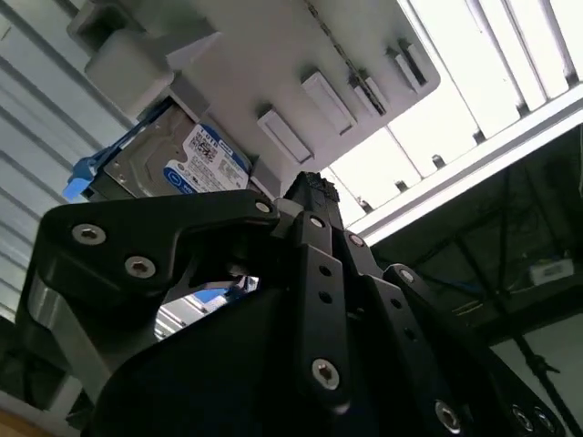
(1) Can you tell how much farther the camera is from pixel (541, 193) than from pixel (72, 259)? Use cm.
Solution: roughly 119.9 cm
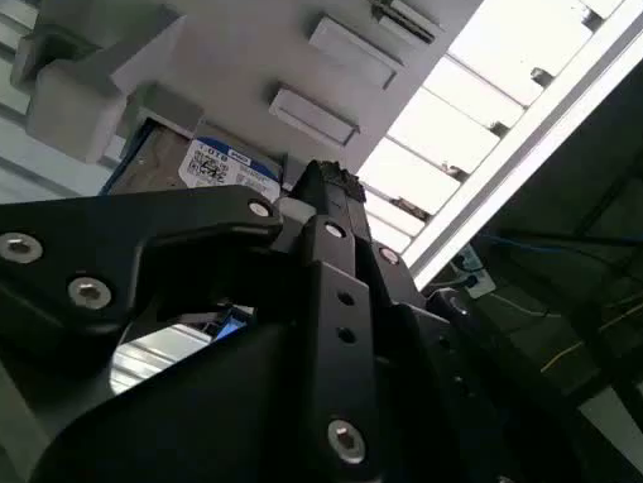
(2) Can you tell how much farther the camera is from pixel (528, 331) than from pixel (19, 382)? Use cm.
Solution: roughly 149.1 cm
